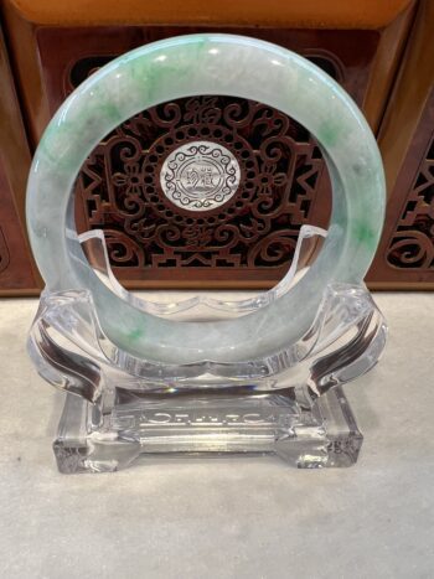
Tell me if the green and white jade bangle is wider than 32 millimetres.
Yes.
The clear acrylic display stand and the green and white jade bangle: which of them is farther from the lens?
clear acrylic display stand
What's the depth to the display stand base in millimetres?
193
